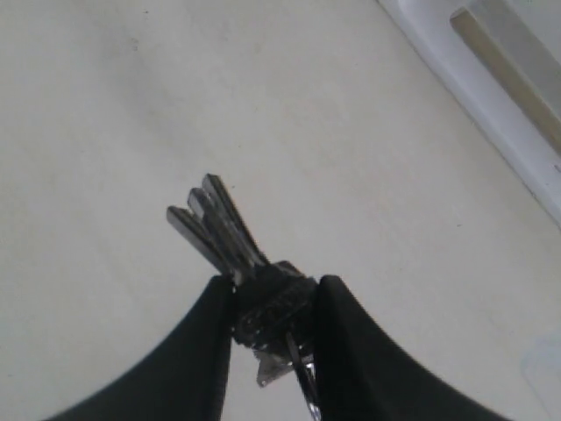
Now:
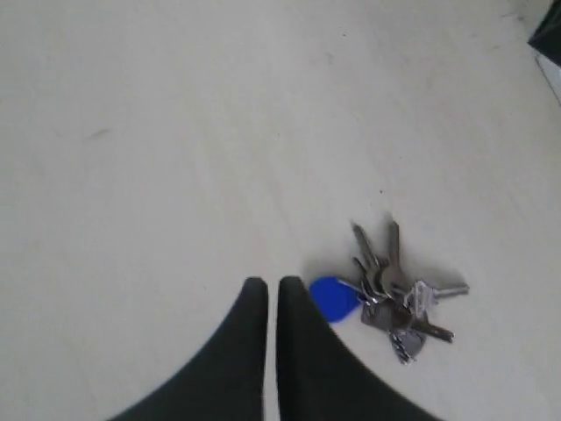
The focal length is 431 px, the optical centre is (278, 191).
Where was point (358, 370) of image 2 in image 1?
on the gripper
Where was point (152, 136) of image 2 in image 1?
out of view
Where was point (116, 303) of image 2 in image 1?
out of view
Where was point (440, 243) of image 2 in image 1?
[299, 241]
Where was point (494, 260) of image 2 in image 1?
[364, 246]
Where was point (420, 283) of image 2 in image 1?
hidden
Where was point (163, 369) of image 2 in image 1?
out of view
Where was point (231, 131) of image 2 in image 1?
[14, 164]
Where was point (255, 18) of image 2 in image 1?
[25, 20]
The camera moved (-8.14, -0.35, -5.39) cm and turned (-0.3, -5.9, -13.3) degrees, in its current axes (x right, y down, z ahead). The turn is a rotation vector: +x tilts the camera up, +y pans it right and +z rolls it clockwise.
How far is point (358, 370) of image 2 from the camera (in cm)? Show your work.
Same point in image 1: it moves with the camera, so can't triangulate
Depth ≈ 7.4 cm
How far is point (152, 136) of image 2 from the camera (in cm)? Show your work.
Same point in image 1: out of view, so can't triangulate
Depth ≈ 30.9 cm
